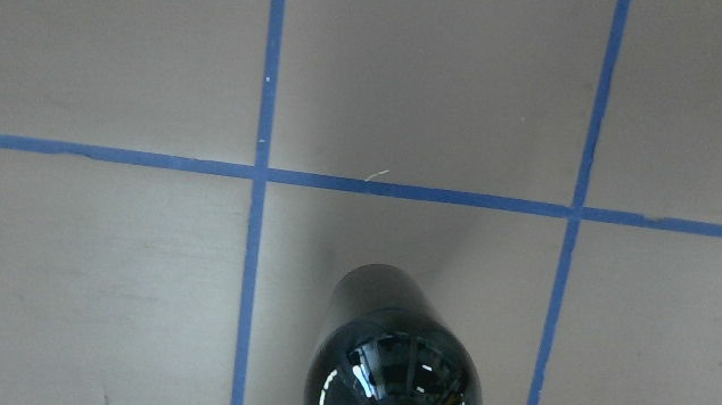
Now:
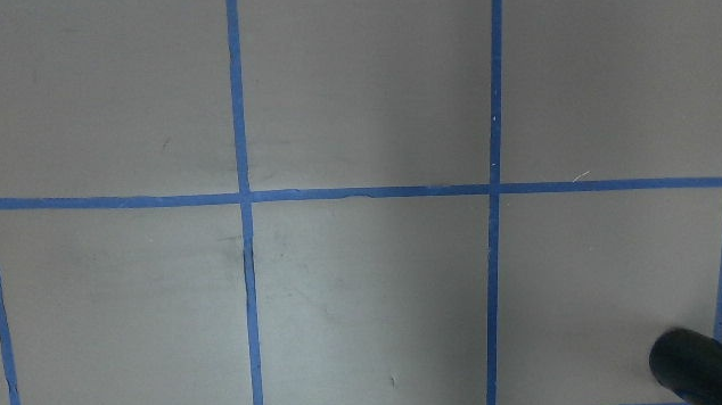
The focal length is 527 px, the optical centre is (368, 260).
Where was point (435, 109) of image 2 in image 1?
[187, 55]
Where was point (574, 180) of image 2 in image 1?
[366, 180]
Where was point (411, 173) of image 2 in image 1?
[148, 135]
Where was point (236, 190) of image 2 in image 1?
out of view
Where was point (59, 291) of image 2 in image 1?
out of view
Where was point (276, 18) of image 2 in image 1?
out of view
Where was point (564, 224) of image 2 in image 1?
[347, 235]
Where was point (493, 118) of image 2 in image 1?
[266, 81]
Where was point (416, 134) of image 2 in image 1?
[158, 84]
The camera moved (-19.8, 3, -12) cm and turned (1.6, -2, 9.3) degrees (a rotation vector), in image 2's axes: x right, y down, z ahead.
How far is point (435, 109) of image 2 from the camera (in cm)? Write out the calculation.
Match in image 1: (187, 55)
Lens distortion: small
With the camera's turn undone = (187, 55) rotated by (-1.6, 2, -9.3) degrees = (180, 104)
Disparity in x = 180 - 435 = -255 px
Pixels from centre = 180 - 368 = -188 px
Depth = (focal length · move right - pixels from centre · move ahead) / disparity = (527 · (-19.8) - (-188) · (-12)) / (-255) = (-10434.6 - 2256) / (-255) = -12690.6 / (-255) = 49.8 cm
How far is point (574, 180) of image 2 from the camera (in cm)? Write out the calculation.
Match in image 1: (366, 180)
Lens distortion: small
With the camera's turn undone = (366, 180) rotated by (-1.6, 2, -9.3) degrees = (373, 195)
Disparity in x = 373 - 574 = -201 px
Pixels from centre = 373 - 368 = 5 px
Depth = (focal length · move right - pixels from centre · move ahead) / disparity = (527 · (-19.8) - 5 · (-12)) / (-201) = (-10434.6 - (-60)) / (-201) = -10374.6 / (-201) = 51.6 cm
